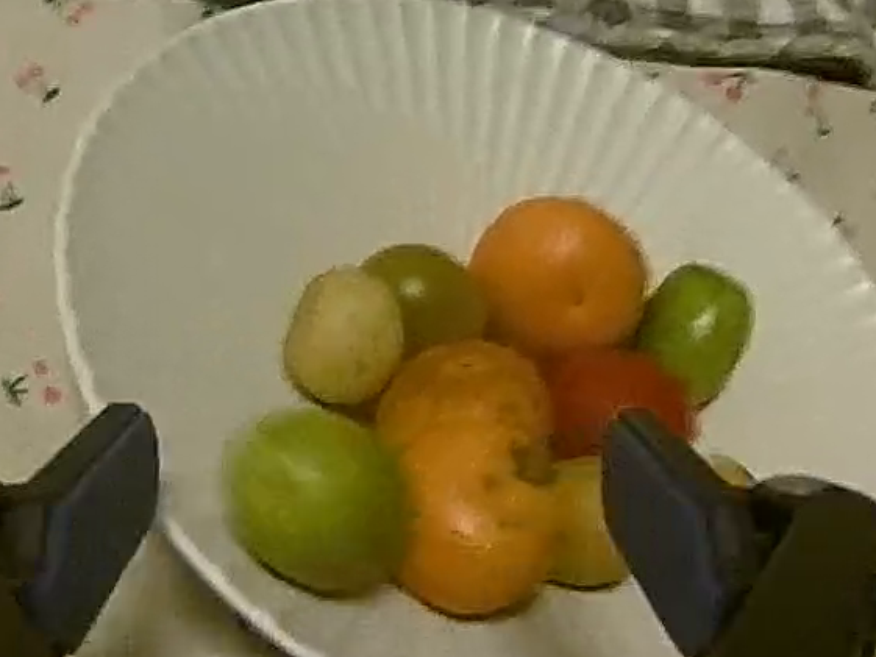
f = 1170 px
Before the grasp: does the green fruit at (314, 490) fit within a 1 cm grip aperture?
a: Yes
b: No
b: No
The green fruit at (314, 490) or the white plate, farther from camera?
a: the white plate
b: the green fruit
a: the white plate
